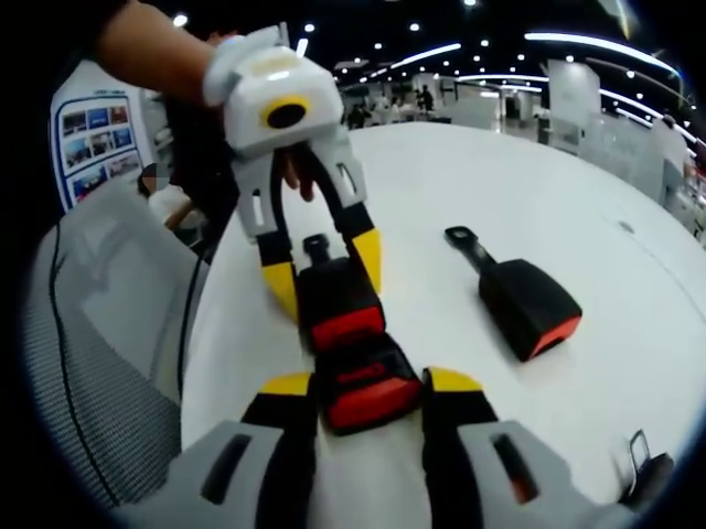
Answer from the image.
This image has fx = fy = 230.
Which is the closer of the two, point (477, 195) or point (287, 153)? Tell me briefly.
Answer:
Looks like point (287, 153).
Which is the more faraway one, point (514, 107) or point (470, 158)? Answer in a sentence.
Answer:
Point (514, 107) is further.
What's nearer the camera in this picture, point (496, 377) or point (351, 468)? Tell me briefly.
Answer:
Going with point (351, 468).
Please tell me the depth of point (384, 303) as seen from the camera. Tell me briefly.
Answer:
Maybe 175 mm.
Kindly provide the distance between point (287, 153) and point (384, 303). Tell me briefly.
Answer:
Straight line: 144 mm.
